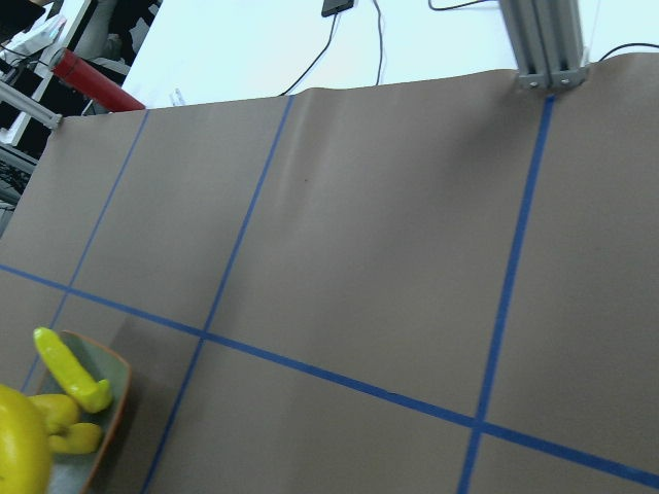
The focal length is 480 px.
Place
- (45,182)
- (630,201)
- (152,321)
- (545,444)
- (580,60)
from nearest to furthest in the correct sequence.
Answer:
(545,444) → (630,201) → (580,60) → (152,321) → (45,182)

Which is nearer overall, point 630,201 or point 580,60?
point 630,201

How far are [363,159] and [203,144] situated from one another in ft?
1.16

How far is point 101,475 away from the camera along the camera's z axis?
681mm

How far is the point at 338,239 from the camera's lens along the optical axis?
616 millimetres

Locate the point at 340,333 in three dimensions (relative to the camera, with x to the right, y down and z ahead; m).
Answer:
(0.012, 0.105, 0.563)

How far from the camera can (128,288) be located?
81.5 centimetres

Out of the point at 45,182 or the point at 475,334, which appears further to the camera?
the point at 45,182

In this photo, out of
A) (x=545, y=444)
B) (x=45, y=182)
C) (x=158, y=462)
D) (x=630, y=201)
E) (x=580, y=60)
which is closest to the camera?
(x=545, y=444)

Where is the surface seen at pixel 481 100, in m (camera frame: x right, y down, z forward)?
(0.184, -0.176, 0.576)

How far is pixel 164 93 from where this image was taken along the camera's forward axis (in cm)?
121.1

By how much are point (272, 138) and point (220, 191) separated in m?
0.12

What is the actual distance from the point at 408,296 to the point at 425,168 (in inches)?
6.43

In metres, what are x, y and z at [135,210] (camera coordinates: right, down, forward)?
(-0.365, -0.066, 0.892)

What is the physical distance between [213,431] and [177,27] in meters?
1.12

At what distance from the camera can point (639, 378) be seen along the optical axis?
396 mm

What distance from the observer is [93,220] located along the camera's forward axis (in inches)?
37.71

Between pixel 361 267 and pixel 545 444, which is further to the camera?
pixel 361 267

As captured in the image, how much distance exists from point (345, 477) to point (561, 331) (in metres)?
0.26

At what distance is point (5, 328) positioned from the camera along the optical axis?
3.234ft

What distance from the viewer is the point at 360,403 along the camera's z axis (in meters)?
0.52

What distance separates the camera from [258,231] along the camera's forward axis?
700 millimetres

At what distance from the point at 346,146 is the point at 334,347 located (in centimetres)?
28.0
